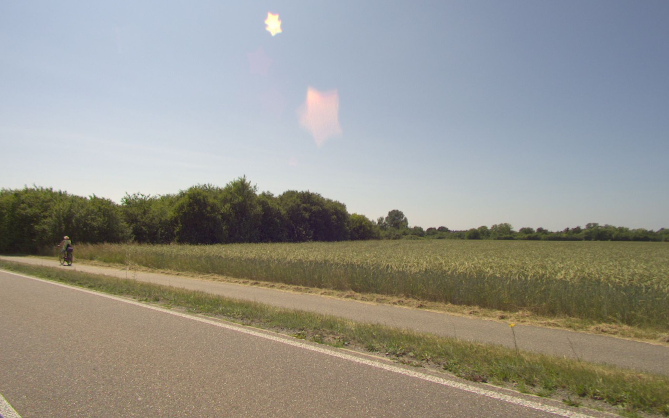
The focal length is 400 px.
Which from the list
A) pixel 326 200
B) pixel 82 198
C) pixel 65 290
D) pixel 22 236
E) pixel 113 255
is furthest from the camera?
pixel 326 200

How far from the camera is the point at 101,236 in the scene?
108 ft

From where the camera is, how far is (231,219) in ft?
139

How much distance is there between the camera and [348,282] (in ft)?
44.3

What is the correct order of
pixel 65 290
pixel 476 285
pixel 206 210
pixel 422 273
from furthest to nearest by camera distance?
1. pixel 206 210
2. pixel 422 273
3. pixel 476 285
4. pixel 65 290

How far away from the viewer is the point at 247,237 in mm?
42777

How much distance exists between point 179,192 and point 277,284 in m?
39.7

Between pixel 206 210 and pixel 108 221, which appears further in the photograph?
pixel 206 210

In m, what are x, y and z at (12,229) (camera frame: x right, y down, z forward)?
(-26.97, 1.63, 32.09)

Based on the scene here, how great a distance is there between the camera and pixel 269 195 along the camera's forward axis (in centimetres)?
5210

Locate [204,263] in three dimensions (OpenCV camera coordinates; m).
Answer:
(-6.12, 2.47, 18.59)

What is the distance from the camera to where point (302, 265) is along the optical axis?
49.6 feet

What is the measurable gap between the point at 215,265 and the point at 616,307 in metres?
14.7

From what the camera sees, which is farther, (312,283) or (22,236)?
(22,236)

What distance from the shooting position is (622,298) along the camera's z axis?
30.3 feet

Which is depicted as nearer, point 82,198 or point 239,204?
point 82,198

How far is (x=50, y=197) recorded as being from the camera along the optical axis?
3424cm

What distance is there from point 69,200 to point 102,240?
4.60 meters

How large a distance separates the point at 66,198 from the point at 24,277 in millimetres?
26990

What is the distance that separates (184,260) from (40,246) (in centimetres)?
1945

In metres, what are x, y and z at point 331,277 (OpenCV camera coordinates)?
(-0.12, 2.32, 14.07)

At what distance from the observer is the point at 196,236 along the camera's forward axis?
39607mm

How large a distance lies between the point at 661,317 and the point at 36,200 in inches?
1627
